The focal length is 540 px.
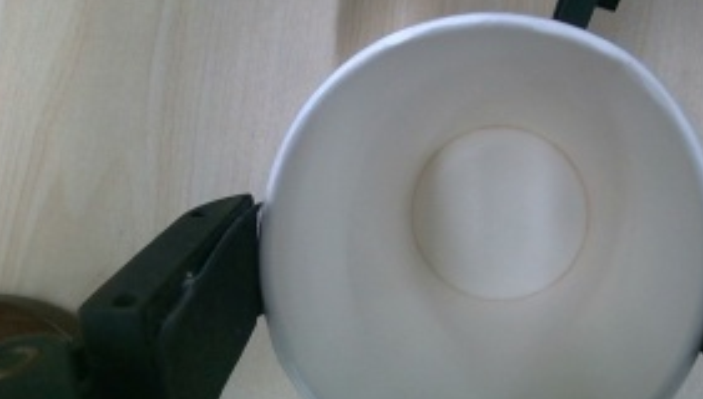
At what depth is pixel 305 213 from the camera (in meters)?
0.099

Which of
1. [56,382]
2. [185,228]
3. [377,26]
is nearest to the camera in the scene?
[56,382]

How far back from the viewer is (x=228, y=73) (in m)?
0.200

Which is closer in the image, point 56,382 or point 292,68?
point 56,382

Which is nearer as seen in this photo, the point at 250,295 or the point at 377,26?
the point at 250,295

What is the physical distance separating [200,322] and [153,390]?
0.034ft

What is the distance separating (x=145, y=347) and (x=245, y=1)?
0.533 feet

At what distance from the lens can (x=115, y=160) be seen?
0.669ft

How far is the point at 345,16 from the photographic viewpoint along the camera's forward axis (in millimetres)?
195

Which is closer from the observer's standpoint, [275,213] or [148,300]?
[148,300]

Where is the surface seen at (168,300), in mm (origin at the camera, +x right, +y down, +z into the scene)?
(-23, 13, 71)

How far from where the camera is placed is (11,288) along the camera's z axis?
0.206m

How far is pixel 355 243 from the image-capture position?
0.111 meters

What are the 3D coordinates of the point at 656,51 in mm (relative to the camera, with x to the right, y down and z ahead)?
(106, -52, 176)

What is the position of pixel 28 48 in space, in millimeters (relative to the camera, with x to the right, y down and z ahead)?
(-118, -56, 213)

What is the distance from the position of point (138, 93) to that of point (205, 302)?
0.149m

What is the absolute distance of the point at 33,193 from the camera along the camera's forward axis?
207mm

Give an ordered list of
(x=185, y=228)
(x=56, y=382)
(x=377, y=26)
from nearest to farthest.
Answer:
(x=56, y=382)
(x=185, y=228)
(x=377, y=26)

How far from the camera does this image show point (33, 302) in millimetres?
199

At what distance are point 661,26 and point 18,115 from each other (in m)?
0.233

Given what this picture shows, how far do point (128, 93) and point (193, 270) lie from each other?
0.489ft

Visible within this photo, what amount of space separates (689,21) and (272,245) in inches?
6.66

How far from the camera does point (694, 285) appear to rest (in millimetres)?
80
